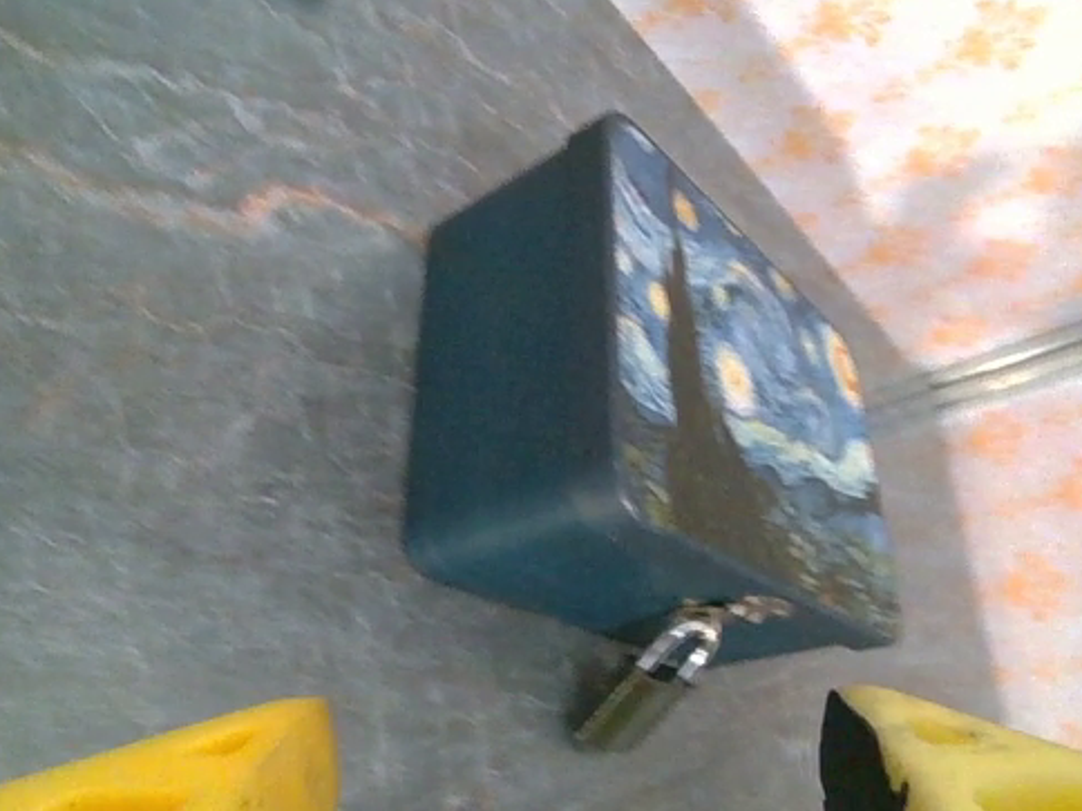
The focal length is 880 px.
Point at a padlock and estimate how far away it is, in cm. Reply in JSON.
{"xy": [651, 689], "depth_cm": 26.2}
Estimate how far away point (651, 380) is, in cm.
21.9
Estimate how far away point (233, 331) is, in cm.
21.6
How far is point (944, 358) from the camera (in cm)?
82.1
